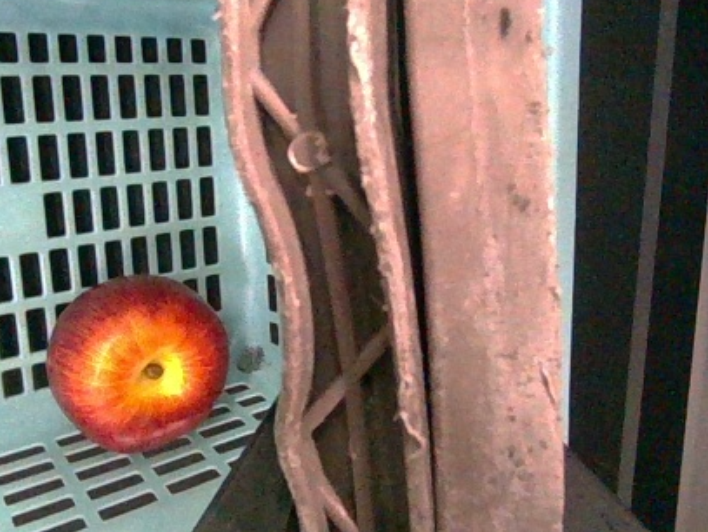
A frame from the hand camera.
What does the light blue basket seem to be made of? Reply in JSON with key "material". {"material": "plastic"}
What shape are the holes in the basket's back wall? Rectangular
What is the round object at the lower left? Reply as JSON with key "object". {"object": "apple"}
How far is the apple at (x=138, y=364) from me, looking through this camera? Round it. around 0.31 m
